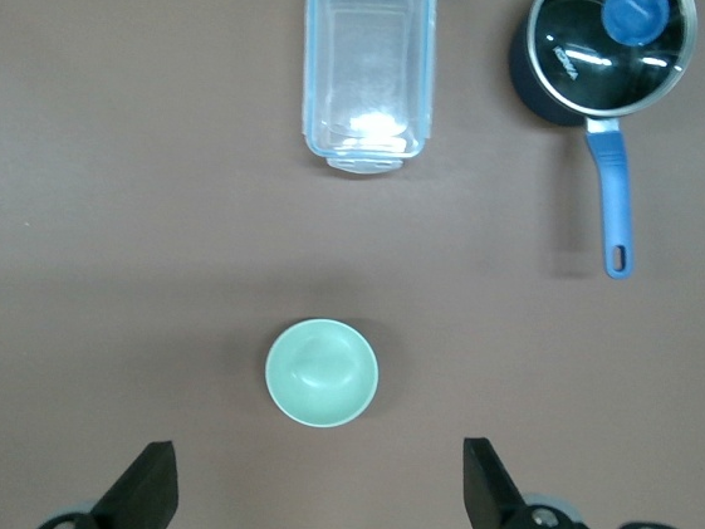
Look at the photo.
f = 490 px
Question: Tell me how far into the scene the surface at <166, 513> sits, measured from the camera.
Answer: 14.1 cm.

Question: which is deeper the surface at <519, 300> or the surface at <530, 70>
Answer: The surface at <519, 300>.

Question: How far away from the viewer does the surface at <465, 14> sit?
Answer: 58.9 cm.

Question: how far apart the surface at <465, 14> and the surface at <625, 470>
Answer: 62.5 cm.

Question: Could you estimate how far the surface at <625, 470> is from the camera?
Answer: 64.2 cm.

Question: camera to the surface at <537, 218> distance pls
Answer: 61.1 cm.

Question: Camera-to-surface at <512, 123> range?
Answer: 60.0 cm.

